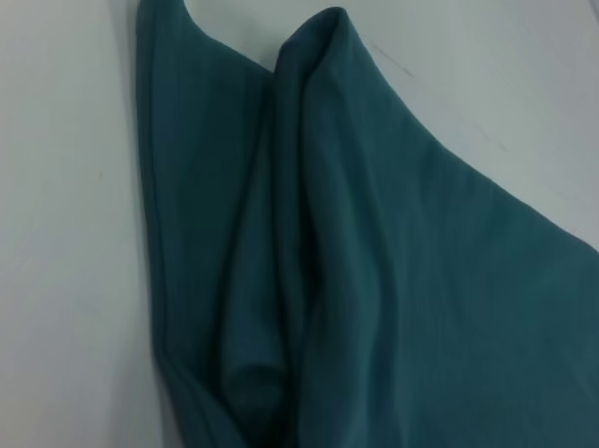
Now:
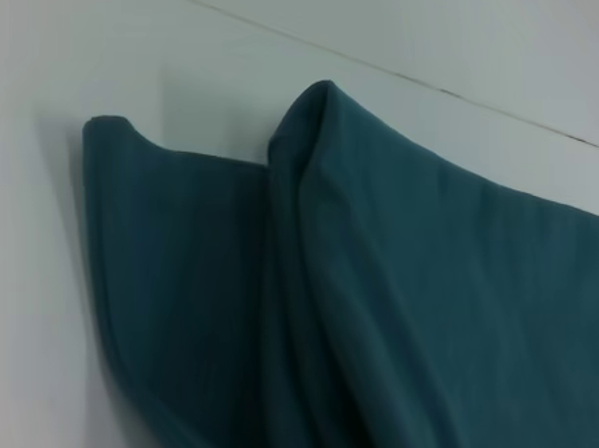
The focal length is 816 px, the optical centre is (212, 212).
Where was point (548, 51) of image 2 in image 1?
[490, 62]
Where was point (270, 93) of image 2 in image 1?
[279, 18]
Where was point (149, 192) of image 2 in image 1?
[185, 59]
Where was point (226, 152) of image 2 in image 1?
[242, 50]
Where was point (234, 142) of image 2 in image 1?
[249, 45]
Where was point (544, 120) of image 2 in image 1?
[481, 111]
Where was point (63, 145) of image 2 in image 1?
[123, 3]
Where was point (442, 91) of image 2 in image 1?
[407, 63]
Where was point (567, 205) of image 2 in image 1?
[489, 179]
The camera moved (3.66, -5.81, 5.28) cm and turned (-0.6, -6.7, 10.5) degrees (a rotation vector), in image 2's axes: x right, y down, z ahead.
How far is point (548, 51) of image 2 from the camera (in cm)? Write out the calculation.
In image 1: (490, 62)
Lens distortion: small
With the camera's turn undone = (490, 62) rotated by (0.6, 6.7, -10.5) degrees = (567, -14)
Disparity in y = -14 - 51 = -65 px
Pixels from centre = -14 - 212 = -226 px
Depth = (focal length * move down - pixels from centre * move ahead) / disparity = (816 * (-5.81) - (-226) * 5.28) / (-65) = (-4740.96 - (-1193.28)) / (-65) = -3547.68 / (-65) = 54.6 cm
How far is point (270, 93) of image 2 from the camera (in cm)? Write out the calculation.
In image 1: (279, 18)
Lens distortion: small
With the camera's turn undone = (279, 18) rotated by (0.6, 6.7, -10.5) degrees = (338, -12)
Disparity in y = -12 - 93 = -105 px
Pixels from centre = -12 - 212 = -224 px
Depth = (focal length * move down - pixels from centre * move ahead) / disparity = (816 * (-5.81) - (-224) * 5.28) / (-105) = (-4740.96 - (-1182.72)) / (-105) = -3558.24 / (-105) = 33.9 cm
